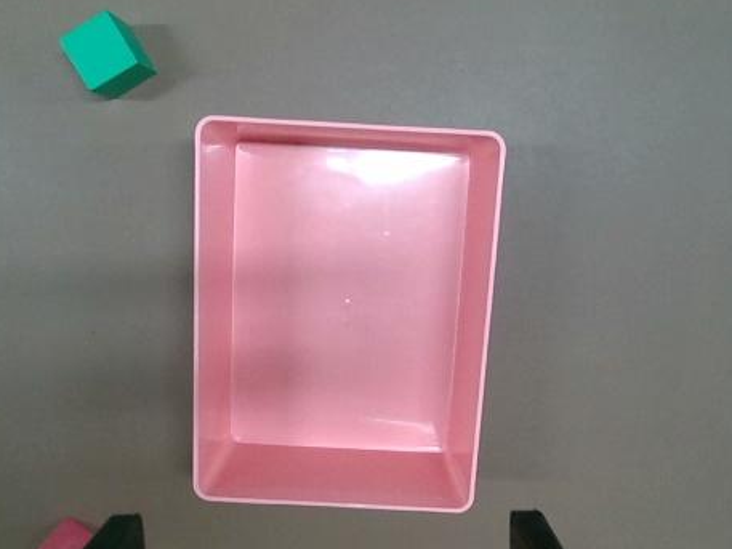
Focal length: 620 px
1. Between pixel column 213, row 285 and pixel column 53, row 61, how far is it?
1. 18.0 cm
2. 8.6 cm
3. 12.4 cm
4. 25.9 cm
4
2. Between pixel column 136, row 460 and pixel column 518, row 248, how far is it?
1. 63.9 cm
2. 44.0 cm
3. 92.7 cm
2
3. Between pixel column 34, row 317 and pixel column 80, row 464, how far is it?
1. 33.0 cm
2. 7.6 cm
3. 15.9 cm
3
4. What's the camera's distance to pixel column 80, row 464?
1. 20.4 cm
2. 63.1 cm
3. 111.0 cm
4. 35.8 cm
2
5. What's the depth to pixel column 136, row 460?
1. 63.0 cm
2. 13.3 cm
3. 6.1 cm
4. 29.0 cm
1
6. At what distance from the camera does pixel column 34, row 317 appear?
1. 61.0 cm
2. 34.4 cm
1
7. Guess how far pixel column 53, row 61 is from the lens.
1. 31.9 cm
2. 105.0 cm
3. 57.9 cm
3
